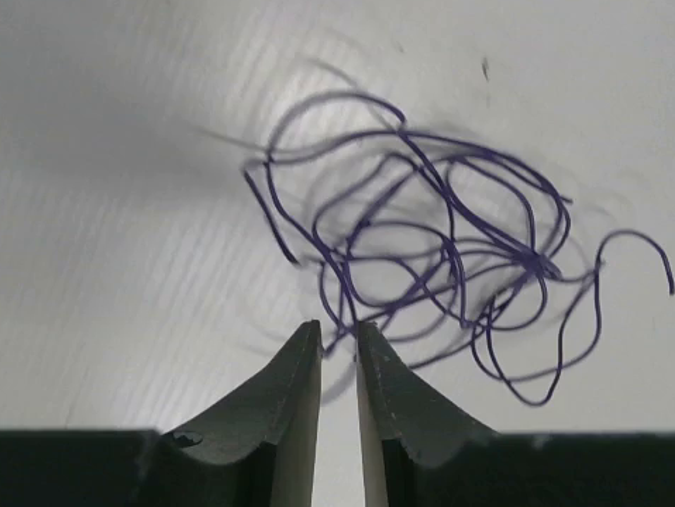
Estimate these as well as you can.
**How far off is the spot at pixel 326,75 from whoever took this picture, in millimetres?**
177 millimetres

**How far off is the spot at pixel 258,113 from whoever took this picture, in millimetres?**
176 millimetres

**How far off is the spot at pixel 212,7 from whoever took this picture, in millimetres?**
159 millimetres

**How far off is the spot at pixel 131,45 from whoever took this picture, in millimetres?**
157 millimetres

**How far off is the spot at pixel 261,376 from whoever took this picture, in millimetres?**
101 millimetres

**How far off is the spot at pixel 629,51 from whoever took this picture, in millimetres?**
208 millimetres

